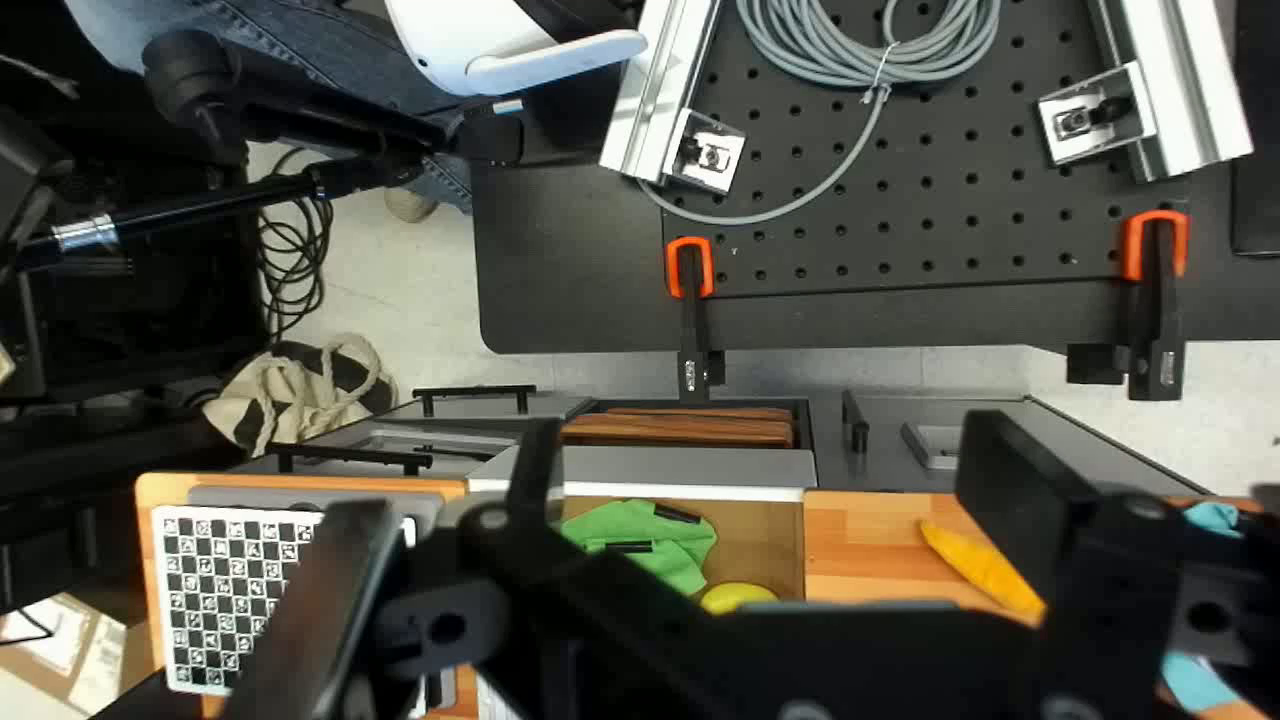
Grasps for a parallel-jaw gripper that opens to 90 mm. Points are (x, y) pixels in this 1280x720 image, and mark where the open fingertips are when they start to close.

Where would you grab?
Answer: [[672, 320], [722, 317]]

